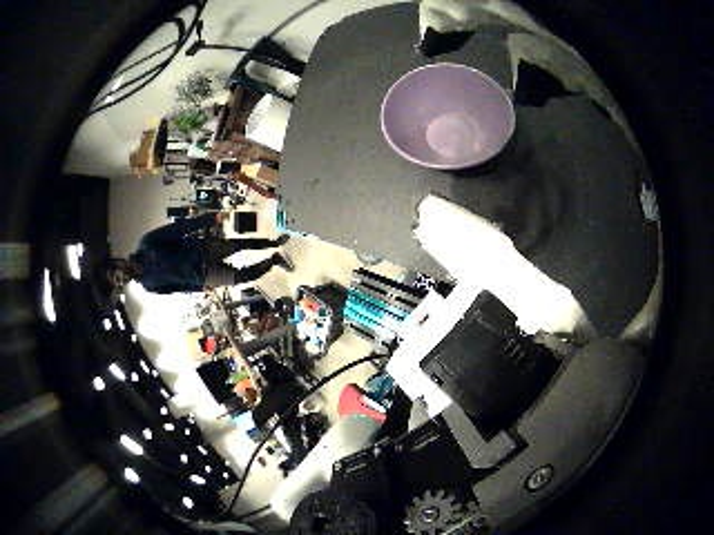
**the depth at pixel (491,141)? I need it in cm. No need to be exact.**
16 cm

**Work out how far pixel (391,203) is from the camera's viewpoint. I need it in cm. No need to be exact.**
30 cm

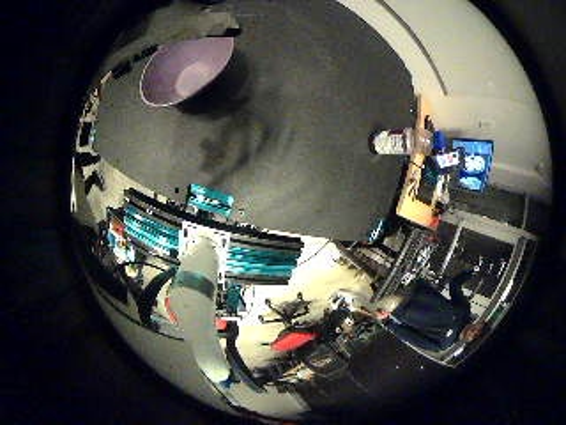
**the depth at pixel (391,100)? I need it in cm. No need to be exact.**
41 cm

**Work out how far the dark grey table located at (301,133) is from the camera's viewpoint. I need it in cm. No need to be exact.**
29 cm

